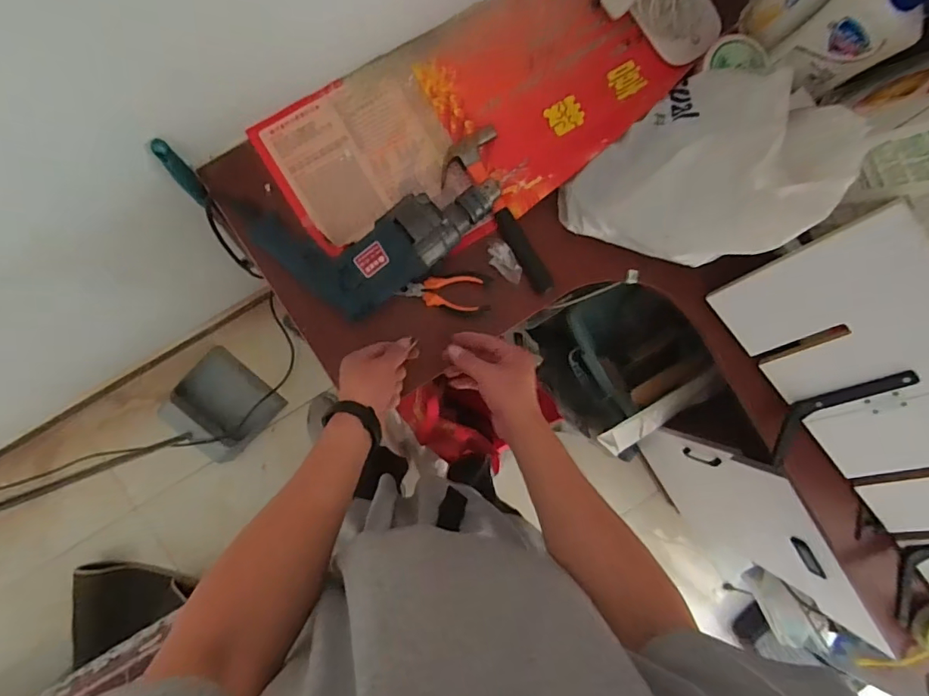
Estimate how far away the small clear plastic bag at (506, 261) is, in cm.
68.2
